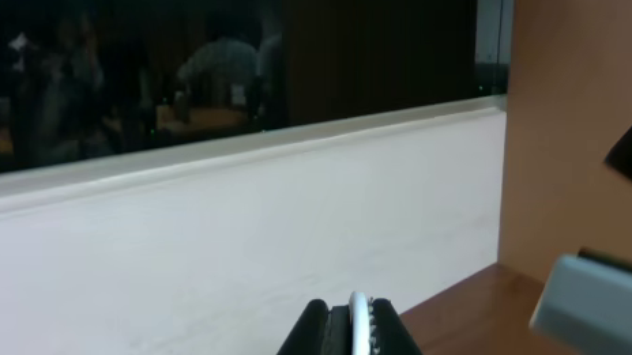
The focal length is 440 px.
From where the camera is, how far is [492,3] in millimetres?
873

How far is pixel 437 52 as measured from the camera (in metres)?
0.866

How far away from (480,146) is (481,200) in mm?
123

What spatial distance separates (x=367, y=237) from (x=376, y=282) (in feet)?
0.316

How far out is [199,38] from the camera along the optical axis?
0.609m

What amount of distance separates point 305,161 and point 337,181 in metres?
0.069

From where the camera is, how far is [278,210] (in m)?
0.625

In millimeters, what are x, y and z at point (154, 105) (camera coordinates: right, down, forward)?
(-211, -95, 597)

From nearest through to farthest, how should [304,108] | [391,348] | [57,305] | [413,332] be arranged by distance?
1. [391,348]
2. [57,305]
3. [304,108]
4. [413,332]

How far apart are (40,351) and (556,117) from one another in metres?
0.869

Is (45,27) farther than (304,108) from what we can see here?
No

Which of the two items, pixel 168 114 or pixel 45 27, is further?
pixel 168 114

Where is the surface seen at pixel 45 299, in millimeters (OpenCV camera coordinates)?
(-281, 128, 484)

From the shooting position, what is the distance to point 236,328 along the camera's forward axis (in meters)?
0.631

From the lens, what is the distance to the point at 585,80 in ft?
2.463

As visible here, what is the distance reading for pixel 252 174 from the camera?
0.590 metres

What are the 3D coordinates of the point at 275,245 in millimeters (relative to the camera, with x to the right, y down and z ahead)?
(-56, 96, 636)

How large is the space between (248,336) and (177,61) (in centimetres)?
39.5

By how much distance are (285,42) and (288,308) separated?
0.403 metres

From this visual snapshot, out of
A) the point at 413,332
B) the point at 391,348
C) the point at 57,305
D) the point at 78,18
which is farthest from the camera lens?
the point at 413,332

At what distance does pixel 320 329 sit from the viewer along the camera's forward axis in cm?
8.1

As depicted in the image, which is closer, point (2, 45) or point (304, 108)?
point (2, 45)

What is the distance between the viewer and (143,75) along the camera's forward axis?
22.96 inches
